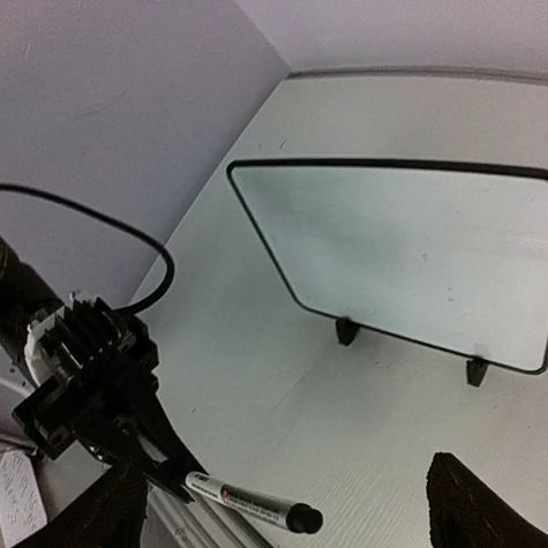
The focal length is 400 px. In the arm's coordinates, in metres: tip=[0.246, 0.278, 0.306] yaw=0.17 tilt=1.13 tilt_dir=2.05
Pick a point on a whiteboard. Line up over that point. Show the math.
Whiteboard: at (422, 265)
Going straight down, the gripper lands at: (468, 483)
Gap right in the image ≈ 0.012 m (as if seen from straight overhead; perspective puts the point's pixel left of the landing spot)
Gap up in the image ≈ 0.165 m
Image right, in the arm's axes = (cos(yaw), sin(yaw)) = (cos(0.17), sin(0.17)) = (0.986, 0.169)
Image up, in the arm's axes = (-sin(yaw), cos(yaw)) = (-0.169, 0.986)
Move = gap right × image right + gap up × image up = 0.012 × (0.986, 0.169) + 0.165 × (-0.169, 0.986) = (-0.016, 0.165) m
Target = tip + move = (0.246, 0.278) + (-0.016, 0.165) = (0.230, 0.443) m
Distance to move = √((-0.016)² + 0.165²) = 0.166 m
Lined up before the move (within 0.02 m)? 0.166 ≥ 0.02, so no
